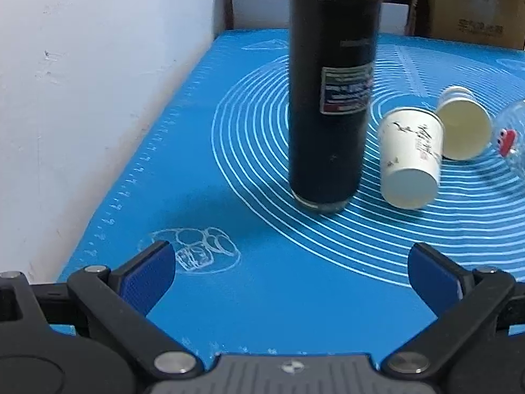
The way the white printed paper cup must go, vertically in the frame, to land at the tall black tumbler is up.
from the camera's view, the white printed paper cup is, relative to the tall black tumbler, on the right.
